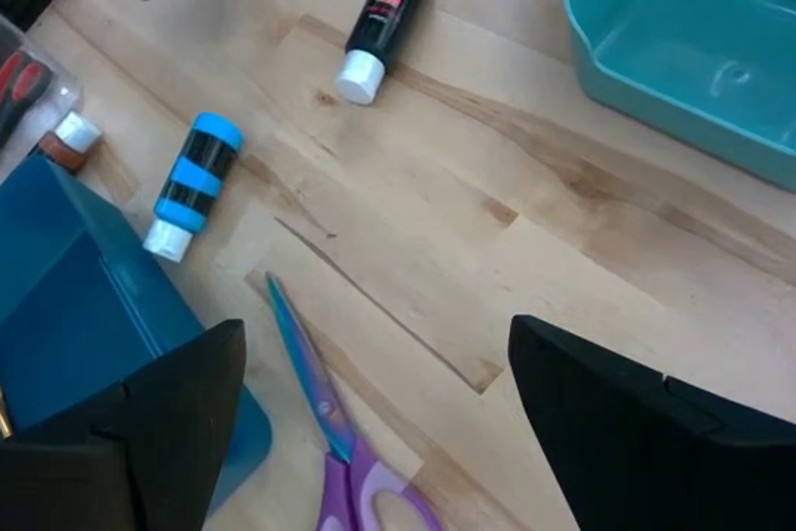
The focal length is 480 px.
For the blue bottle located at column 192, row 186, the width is 0.03m.
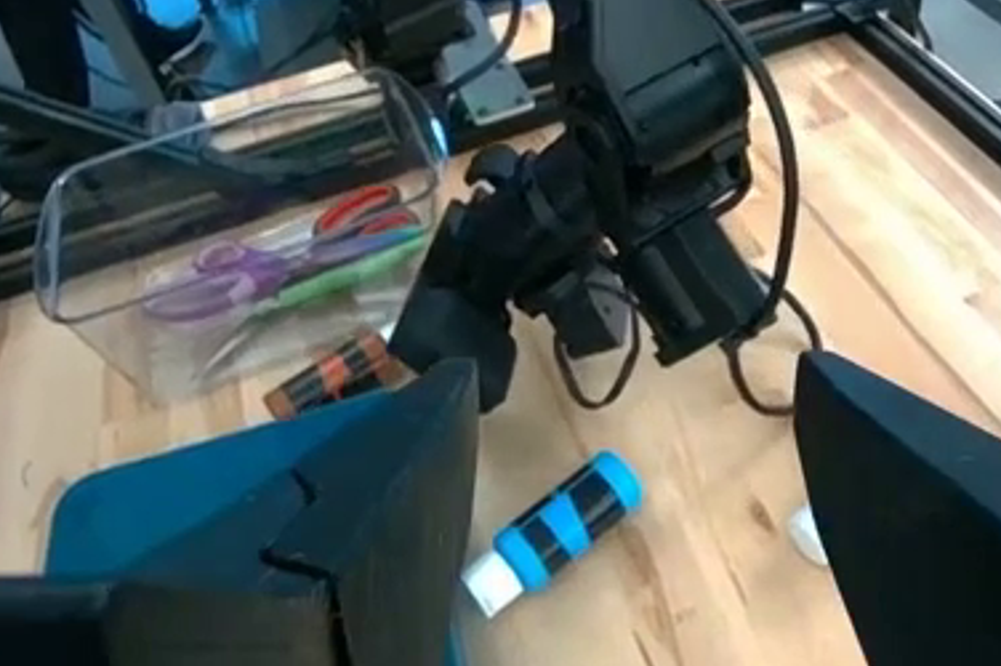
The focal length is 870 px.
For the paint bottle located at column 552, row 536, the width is 0.03m.
